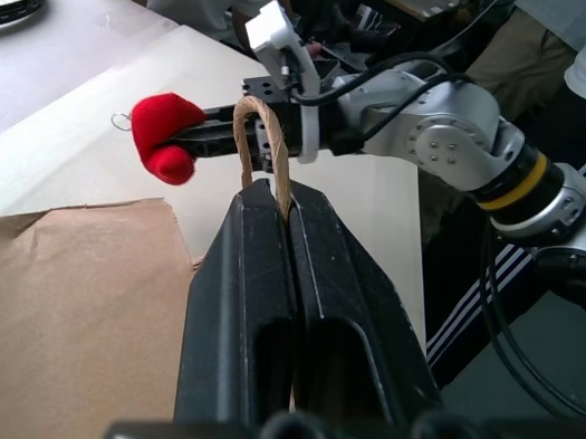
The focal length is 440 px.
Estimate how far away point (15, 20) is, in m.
0.473
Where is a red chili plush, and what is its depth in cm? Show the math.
Location: (161, 115)
Edges: (155, 175), (172, 94)
Span in pixels = √((172 − 155)² + (175 − 94)²) = 83 px
Real span ≈ 5.1 cm
Distance from the camera = focal length × real span ÷ span in pixels = 440 × 5.1 ÷ 83 = 27.0 cm
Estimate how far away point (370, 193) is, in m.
0.467
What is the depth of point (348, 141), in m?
0.285
